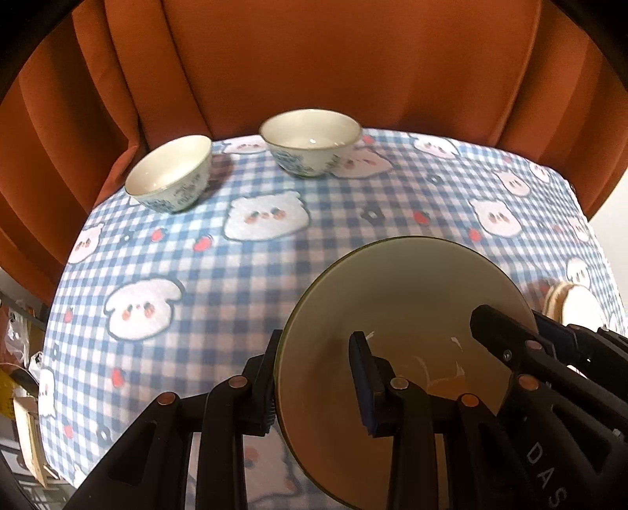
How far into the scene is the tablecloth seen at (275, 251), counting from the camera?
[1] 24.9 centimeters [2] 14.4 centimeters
[1] 24.9 centimeters
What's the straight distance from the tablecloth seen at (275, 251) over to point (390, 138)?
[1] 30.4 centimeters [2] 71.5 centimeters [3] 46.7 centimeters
[1] 30.4 centimeters
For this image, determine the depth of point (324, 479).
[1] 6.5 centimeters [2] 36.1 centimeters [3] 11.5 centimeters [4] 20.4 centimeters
[1] 6.5 centimeters
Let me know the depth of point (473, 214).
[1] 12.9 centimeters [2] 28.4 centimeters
[2] 28.4 centimeters
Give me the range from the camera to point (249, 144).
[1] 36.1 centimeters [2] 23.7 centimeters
[1] 36.1 centimeters
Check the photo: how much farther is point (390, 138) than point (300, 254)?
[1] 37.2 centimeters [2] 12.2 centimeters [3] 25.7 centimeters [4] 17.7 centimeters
[2] 12.2 centimeters
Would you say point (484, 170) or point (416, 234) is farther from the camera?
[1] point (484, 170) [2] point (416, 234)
[1] point (484, 170)
